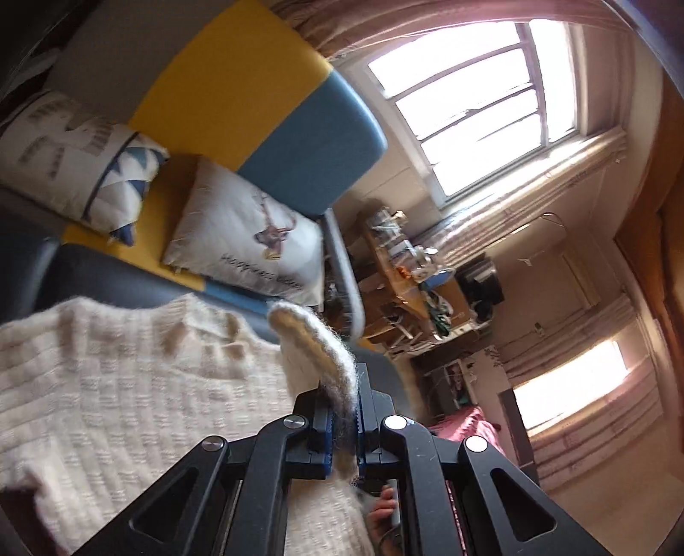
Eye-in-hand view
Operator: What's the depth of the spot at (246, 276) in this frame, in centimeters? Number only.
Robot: 65.6
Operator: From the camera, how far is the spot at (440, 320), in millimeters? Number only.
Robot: 1874
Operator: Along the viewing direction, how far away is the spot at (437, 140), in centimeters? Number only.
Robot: 114.4
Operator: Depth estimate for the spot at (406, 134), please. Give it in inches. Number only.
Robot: 41.5
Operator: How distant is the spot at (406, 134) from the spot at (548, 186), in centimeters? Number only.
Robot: 99.8
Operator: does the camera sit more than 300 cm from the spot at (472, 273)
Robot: No.
